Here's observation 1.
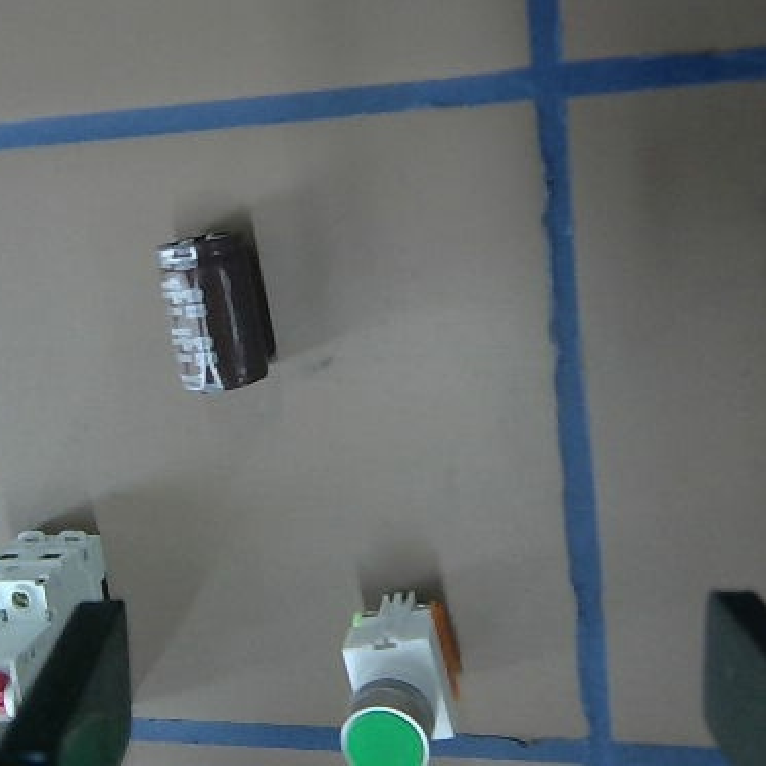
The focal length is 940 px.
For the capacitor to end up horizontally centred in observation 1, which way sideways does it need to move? right
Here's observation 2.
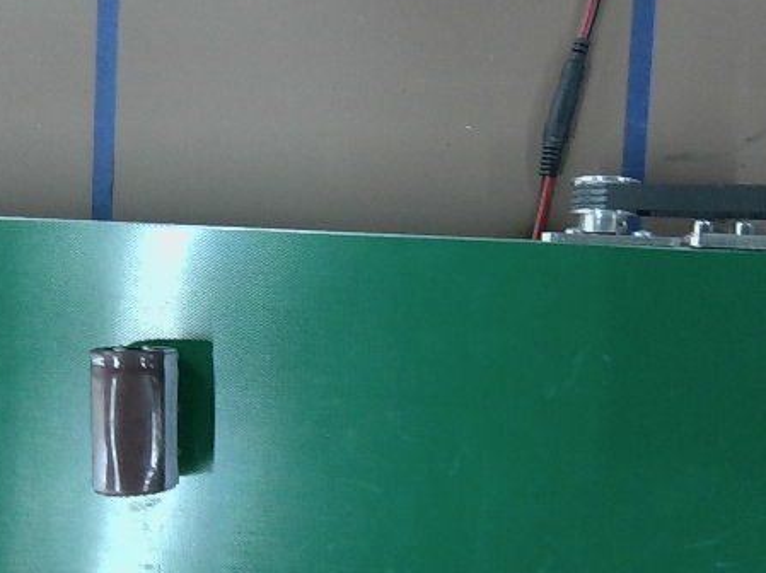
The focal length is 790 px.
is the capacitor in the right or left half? left
